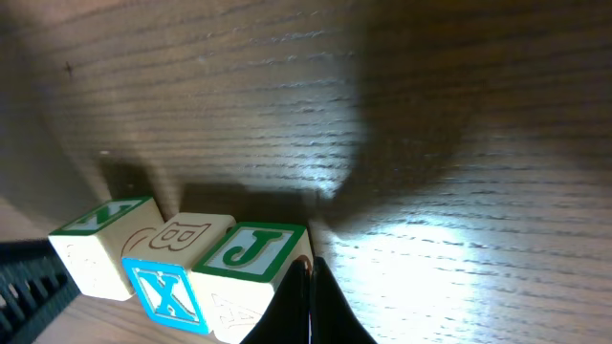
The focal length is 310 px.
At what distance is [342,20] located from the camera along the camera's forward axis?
0.078 metres

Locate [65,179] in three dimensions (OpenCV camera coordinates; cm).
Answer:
(-11.8, 0.4, 15.3)

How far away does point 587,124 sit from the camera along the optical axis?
0.069 meters

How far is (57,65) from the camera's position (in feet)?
0.401

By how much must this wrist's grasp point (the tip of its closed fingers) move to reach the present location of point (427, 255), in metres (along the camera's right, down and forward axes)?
(0.039, -0.008, 0.002)

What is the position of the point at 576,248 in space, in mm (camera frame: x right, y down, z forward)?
(71, 20, 80)

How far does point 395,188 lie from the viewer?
0.092 meters

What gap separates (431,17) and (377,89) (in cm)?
2.0

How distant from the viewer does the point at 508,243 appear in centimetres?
8.6

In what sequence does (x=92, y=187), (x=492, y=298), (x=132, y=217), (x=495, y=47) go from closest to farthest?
(x=495, y=47) → (x=492, y=298) → (x=132, y=217) → (x=92, y=187)

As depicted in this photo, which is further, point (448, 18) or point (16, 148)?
point (16, 148)

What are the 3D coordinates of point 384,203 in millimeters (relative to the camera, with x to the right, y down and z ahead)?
(25, 10, 95)

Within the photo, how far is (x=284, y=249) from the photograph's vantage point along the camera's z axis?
0.097m

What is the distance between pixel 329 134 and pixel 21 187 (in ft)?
0.607

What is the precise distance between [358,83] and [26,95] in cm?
14.8

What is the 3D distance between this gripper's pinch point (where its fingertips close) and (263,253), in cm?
1.5

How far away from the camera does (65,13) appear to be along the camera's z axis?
0.361 feet

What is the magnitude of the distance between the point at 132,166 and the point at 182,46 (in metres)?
0.060

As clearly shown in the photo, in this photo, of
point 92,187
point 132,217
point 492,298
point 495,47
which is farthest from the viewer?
point 92,187

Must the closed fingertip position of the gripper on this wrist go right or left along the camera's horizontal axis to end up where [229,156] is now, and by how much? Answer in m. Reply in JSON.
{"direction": "left", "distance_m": 0.025}

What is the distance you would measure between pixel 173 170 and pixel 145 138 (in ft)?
0.054

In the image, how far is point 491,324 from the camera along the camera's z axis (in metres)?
0.099

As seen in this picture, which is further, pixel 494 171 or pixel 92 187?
pixel 92 187

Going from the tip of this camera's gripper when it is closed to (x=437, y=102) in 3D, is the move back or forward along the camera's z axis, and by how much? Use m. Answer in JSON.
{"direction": "back", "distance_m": 0.017}

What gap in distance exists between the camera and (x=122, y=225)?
0.389 feet

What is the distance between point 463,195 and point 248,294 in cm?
6.6

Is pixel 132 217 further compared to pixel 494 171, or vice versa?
pixel 132 217
